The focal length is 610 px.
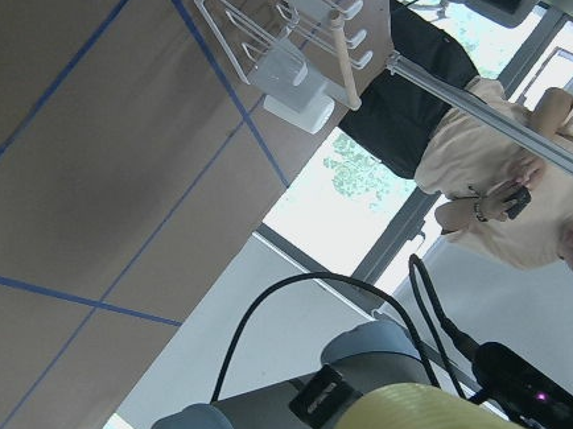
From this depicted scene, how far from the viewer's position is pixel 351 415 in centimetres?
19.0

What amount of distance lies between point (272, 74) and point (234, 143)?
0.950 ft

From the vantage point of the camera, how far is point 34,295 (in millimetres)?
846

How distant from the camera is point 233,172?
1.140 meters

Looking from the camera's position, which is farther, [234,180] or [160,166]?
[234,180]

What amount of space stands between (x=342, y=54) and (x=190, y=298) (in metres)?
0.733

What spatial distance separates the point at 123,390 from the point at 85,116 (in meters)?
0.789

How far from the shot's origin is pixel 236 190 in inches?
47.47

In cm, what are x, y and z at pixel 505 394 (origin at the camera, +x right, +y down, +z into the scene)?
(12.3, 10.1, 34.1)

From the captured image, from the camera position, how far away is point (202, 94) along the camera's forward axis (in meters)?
0.899

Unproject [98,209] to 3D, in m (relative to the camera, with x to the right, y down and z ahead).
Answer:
(-0.260, -0.007, 0.852)

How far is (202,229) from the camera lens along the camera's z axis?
1175 millimetres

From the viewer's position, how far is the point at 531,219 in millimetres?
1767

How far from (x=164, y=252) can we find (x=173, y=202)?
0.124m

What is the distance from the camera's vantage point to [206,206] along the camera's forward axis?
3.701 feet

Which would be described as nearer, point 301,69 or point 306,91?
point 301,69

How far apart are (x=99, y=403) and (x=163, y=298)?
0.875ft

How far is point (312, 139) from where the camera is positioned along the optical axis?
137.3 centimetres

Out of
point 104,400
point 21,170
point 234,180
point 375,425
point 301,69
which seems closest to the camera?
point 375,425

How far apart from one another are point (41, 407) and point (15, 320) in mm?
289

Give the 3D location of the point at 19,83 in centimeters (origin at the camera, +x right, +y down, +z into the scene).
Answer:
(-26.5, -12.9, 61.4)

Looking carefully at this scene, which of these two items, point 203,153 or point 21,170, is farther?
point 203,153

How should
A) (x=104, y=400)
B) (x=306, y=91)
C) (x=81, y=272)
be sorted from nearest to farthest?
(x=306, y=91)
(x=81, y=272)
(x=104, y=400)
